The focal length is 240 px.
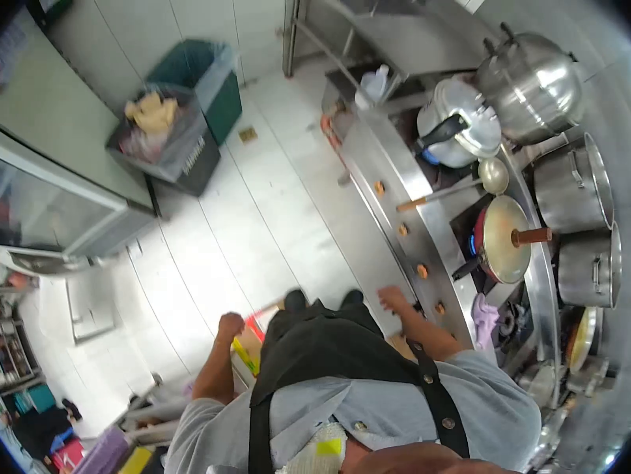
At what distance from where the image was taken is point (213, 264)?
4.055 feet

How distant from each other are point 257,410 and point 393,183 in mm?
714

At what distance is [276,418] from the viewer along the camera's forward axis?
180mm

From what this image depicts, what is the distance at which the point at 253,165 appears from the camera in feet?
4.407

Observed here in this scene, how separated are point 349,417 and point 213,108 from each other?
4.159 feet

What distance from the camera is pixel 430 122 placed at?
61.9 cm

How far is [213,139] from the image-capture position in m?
1.130

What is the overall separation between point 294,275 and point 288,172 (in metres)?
0.593

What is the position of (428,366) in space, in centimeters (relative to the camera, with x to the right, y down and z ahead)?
(14.0, 15.9, 24.5)

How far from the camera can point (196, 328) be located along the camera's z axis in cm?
119.1

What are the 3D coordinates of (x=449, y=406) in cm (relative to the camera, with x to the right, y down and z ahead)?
(13.4, 16.9, 17.0)

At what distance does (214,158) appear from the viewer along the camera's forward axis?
1.231 m

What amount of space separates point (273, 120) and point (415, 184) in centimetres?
105.1

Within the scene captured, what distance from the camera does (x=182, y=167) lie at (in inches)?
36.77

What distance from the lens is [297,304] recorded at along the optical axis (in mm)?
1192

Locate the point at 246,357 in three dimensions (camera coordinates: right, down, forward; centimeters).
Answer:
(-38.0, 66.2, 118.9)

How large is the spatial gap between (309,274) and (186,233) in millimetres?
734

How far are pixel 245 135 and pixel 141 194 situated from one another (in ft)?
2.427
